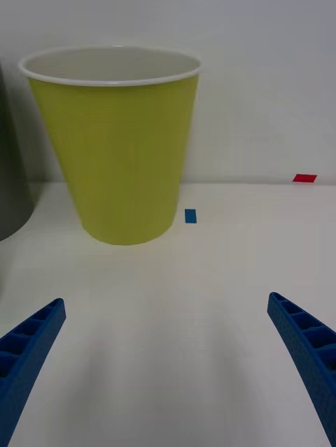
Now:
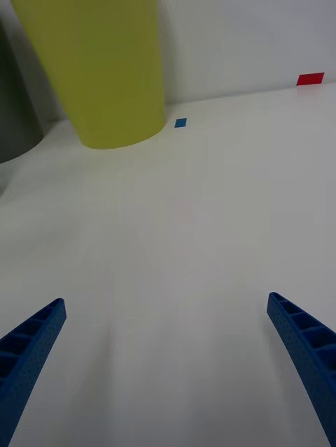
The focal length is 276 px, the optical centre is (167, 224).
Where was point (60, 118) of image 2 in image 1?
[53, 179]
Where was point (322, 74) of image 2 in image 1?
[315, 176]
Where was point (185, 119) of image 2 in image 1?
[194, 211]
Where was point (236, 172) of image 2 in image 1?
[262, 307]
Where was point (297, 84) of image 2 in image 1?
[294, 180]
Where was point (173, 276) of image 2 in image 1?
out of view
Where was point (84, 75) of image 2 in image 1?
[111, 184]
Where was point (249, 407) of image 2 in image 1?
out of view
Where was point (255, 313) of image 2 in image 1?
out of view
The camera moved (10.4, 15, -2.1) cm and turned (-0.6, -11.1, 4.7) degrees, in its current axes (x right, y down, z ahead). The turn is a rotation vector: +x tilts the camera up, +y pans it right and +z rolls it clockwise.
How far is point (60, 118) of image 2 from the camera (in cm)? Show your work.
Match in image 1: (53, 179)
Lens distortion: small
Without the rotation = (53, 179) rotated by (0.6, 11.1, -4.7) degrees = (108, 186)
Parallax in y = 186 - 118 = 68 px
Pixels from centre = 186 - 224 = -38 px
Depth = (focal length * move down - pixels from centre * move ahead) / parallax = (276 * 15 - (-38) * (-2.1)) / 68 = (4140 - 79.8) / 68 = 4060.2 / 68 = 59.7 cm
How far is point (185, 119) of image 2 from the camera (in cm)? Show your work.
Match in image 1: (194, 211)
Lens distortion: small
Without the rotation = (194, 211) rotated by (0.6, 11.1, -4.7) degrees = (248, 203)
Parallax in y = 203 - 119 = 84 px
Pixels from centre = 203 - 224 = -21 px
Depth = (focal length * move down - pixels from centre * move ahead) / parallax = (276 * 15 - (-21) * (-2.1)) / 84 = (4140 - 44.1) / 84 = 4095.9 / 84 = 48.8 cm
